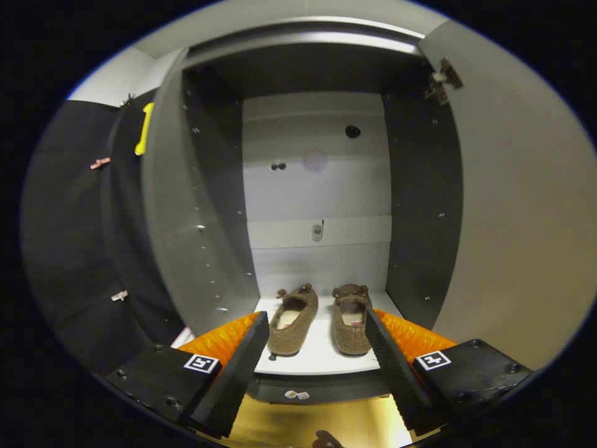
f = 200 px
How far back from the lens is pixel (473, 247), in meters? 0.167 m.
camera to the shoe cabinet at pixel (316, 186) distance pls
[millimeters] 453 mm.
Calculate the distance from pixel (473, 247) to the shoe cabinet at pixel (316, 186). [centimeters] 35.0 cm.
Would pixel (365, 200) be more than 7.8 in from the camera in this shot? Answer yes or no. Yes.
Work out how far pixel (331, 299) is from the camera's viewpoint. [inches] 18.8 in.
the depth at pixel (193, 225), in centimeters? 26.5 cm.
